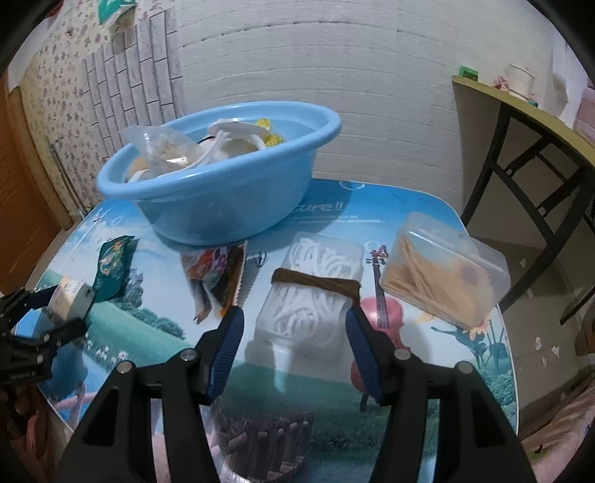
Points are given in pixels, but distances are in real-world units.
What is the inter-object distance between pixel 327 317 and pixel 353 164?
73.3 centimetres

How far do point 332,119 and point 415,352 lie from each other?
20.0cm

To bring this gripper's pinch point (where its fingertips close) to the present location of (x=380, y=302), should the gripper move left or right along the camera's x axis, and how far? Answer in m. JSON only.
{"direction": "right", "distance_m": 0.064}

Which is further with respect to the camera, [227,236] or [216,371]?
[227,236]

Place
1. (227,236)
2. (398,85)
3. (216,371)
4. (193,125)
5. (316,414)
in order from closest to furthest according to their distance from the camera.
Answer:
(216,371), (316,414), (227,236), (193,125), (398,85)

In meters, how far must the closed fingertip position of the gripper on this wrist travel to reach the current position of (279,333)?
0.02

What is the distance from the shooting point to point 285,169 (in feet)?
0.54

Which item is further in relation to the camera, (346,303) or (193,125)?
(193,125)

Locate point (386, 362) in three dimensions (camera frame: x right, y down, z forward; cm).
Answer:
(3.4, 4.1, 7.2)

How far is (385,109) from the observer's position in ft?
1.88

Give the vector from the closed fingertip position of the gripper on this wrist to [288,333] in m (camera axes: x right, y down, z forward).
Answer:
(-0.005, 0.013, 0.000)

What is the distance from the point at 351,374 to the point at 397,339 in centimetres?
4.2

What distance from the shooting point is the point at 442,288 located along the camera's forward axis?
0.439 feet

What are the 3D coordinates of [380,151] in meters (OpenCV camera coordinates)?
(0.291, -0.341, 0.689)

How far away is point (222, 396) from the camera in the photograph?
116 mm

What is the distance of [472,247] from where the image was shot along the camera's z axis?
0.377 ft

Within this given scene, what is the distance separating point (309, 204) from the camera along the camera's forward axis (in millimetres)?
252

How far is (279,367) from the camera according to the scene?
0.13 meters

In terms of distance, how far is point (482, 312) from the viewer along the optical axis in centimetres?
11.8

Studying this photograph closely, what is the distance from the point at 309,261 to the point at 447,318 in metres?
0.12

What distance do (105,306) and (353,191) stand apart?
0.31 m

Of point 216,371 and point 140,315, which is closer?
point 216,371

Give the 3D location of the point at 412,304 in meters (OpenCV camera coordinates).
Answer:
(0.091, 0.042, 0.157)

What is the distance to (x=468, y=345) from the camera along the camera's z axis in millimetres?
126

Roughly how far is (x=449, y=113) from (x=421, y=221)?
0.71m

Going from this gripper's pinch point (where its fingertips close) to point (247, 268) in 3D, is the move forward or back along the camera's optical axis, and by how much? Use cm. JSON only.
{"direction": "forward", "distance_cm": 6.0}

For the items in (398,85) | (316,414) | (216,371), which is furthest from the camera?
(398,85)
